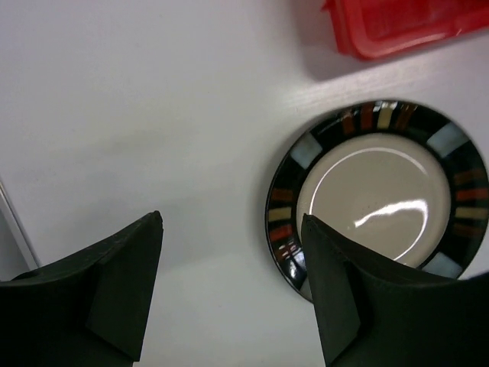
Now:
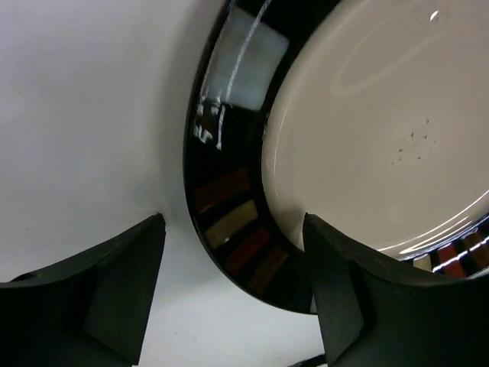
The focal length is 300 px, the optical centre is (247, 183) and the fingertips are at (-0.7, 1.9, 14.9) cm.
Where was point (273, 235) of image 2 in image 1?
[293, 231]
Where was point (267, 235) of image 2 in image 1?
[290, 230]
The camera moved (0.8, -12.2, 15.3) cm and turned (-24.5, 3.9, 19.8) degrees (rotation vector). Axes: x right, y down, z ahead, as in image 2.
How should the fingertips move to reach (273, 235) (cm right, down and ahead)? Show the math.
Match in image 1: (293, 231)
Lens distortion: small
Without the rotation = (293, 231) rotated by (24.5, -3.9, -19.8) degrees = (265, 87)
Parallax in y = 87 - 235 = -148 px
Pixels from centre = 87 - 183 = -96 px
Depth = (focal length · move down - pixels from centre · move ahead) / parallax = (300 · (-12.2) - (-96) · 15.3) / (-148) = (-3660 - (-1468.8)) / (-148) = -2191.2 / (-148) = 14.8 cm
Right of the camera = (x - centre x) · depth / focal length = (273 - 247) · 14.8 / 300 = 1.3 cm
Down from the camera = (y - centre y) · depth / focal length = (235 - 183) · 14.8 / 300 = 2.6 cm
From the fingertips = (right, down, depth) - fingertips = (1.3, 2.6, 14.8) - (-0.7, 1.9, 14.9) = (2.0, 0.7, -0.1) cm
Between the fingers? yes
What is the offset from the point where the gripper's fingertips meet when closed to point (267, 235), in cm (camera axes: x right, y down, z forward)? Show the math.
Match in image 1: (290, 230)
Lens distortion: small
Without the rotation = (290, 230) rotated by (24.5, -3.9, -19.8) degrees = (262, 87)
Parallax in y = 87 - 235 = -148 px
Pixels from centre = 87 - 183 = -96 px
Depth = (focal length · move down - pixels from centre · move ahead) / parallax = (300 · (-12.2) - (-96) · 15.3) / (-148) = (-3660 - (-1468.8)) / (-148) = -2191.2 / (-148) = 14.8 cm
Right of the camera = (x - centre x) · depth / focal length = (267 - 247) · 14.8 / 300 = 1.0 cm
Down from the camera = (y - centre y) · depth / focal length = (235 - 183) · 14.8 / 300 = 2.6 cm
From the fingertips = (right, down, depth) - fingertips = (1.0, 2.6, 14.8) - (-0.7, 1.9, 14.9) = (1.7, 0.7, -0.1) cm
Between the fingers? yes
